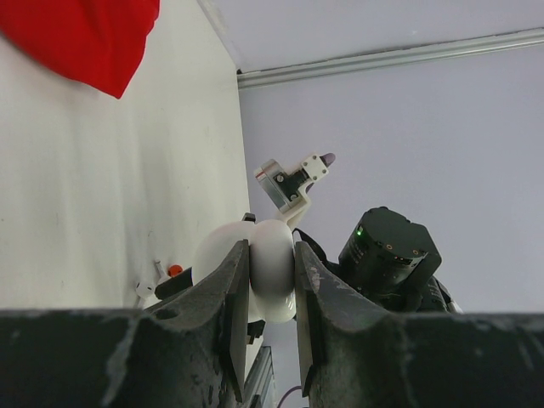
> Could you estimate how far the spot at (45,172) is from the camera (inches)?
8.5 inches.
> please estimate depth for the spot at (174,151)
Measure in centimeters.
42.4 centimeters.
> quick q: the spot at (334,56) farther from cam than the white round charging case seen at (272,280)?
Yes.
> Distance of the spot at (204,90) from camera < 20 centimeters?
No.
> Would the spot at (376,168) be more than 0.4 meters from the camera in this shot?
Yes.
